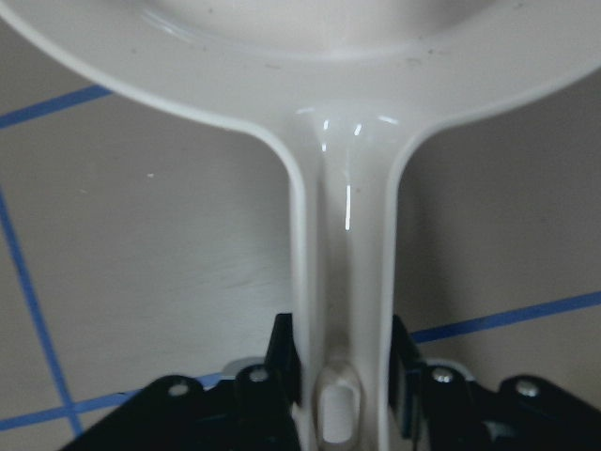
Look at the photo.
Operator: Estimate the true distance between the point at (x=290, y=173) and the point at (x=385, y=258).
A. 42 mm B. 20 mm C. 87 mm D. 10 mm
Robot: A
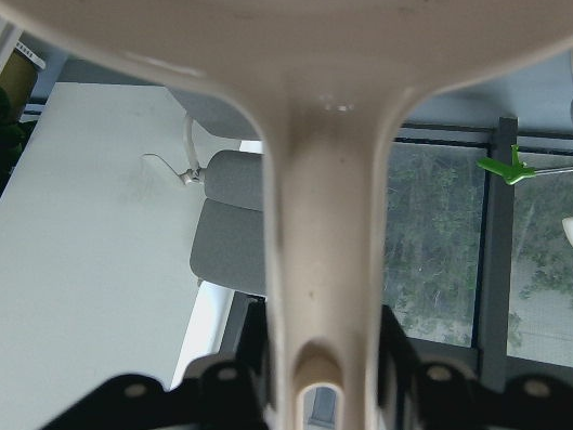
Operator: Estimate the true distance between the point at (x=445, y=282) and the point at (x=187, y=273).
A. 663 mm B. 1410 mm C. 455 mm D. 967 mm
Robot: D
